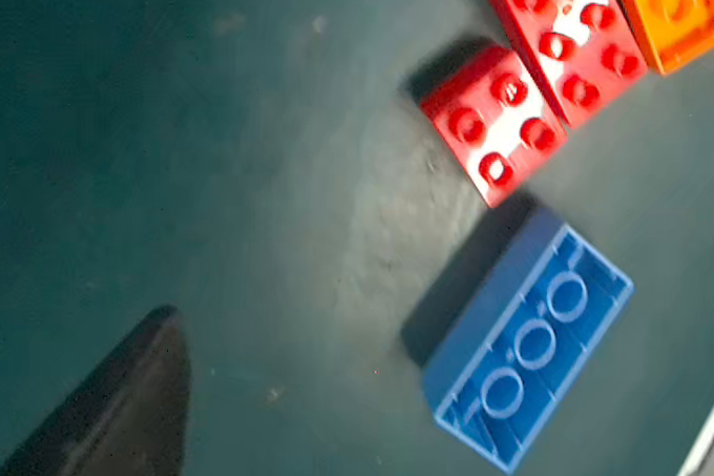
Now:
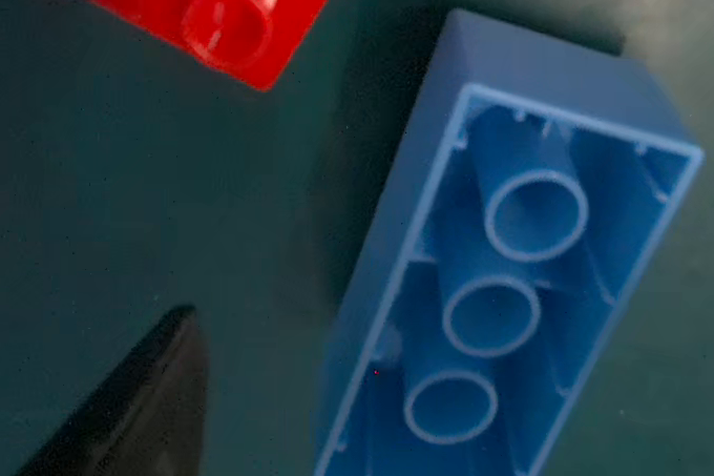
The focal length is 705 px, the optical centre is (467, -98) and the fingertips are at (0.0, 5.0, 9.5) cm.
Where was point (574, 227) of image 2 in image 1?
[578, 305]
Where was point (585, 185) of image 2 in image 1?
[587, 286]
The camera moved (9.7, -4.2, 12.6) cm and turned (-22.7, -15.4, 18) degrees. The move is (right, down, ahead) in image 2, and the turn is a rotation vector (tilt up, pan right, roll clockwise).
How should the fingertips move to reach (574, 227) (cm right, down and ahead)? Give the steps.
Same point in image 1: (578, 305)
Lens distortion: small, but non-square pixels can throw off triangulation
Depth ≈ 9.0 cm
Right of the camera ≈ 1.4 cm
Down from the camera ≈ 3.9 cm
Offset = (right, down, depth) − fingertips = (1.4, 3.9, 9.0) − (0.0, 5.0, 9.5) = (1.4, -1.1, -0.5) cm
Would the fingertips close on that exact spot? maybe
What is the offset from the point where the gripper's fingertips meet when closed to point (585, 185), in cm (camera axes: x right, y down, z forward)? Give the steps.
Same point in image 1: (587, 286)
Lens distortion: small, but non-square pixels can throw off triangulation
Depth ≈ 9.9 cm
Right of the camera ≈ 1.6 cm
Down from the camera ≈ 3.7 cm
Offset = (right, down, depth) − fingertips = (1.6, 3.7, 9.9) − (0.0, 5.0, 9.5) = (1.6, -1.3, 0.4) cm
Would the fingertips close on that exact spot? maybe
